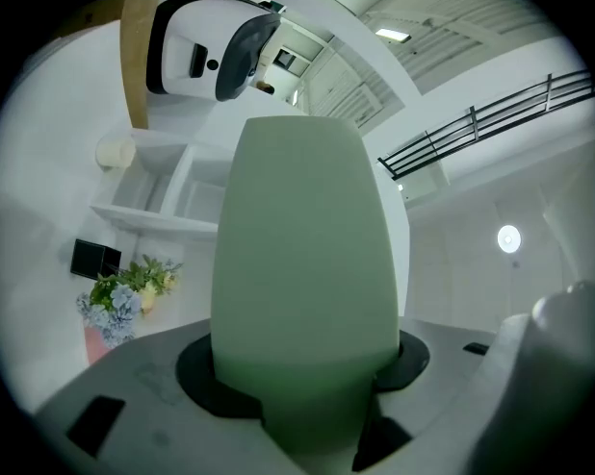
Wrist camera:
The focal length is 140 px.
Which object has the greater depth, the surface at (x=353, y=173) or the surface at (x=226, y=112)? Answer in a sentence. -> Of the surface at (x=353, y=173) and the surface at (x=226, y=112), the camera is farther from the surface at (x=226, y=112).
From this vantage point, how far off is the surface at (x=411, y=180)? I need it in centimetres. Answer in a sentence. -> In this image, the depth of the surface at (x=411, y=180) is roughly 286.3 centimetres.
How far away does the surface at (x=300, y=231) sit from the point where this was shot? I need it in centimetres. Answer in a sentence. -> The surface at (x=300, y=231) has a depth from the camera of 7.0 centimetres.
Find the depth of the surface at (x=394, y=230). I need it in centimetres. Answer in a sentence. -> The range from the camera to the surface at (x=394, y=230) is 160.1 centimetres.
